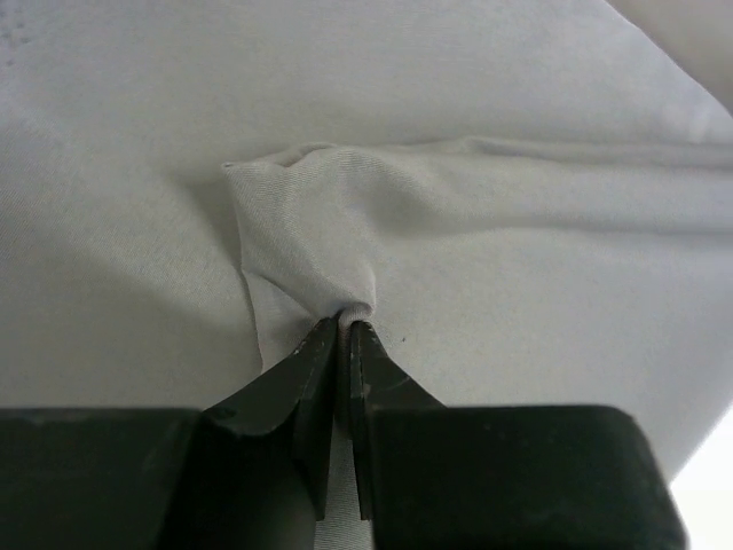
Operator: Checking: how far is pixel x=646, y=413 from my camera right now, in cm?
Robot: Around 22.2 cm.
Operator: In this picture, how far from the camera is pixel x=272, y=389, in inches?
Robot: Around 3.5 in.
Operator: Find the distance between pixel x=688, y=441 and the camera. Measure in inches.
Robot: Around 9.1 in.
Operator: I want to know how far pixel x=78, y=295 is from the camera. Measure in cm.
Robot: Around 13.9 cm.
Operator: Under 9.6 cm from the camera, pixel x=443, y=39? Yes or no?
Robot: No.
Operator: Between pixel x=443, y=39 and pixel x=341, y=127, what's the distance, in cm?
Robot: Around 6.8 cm.
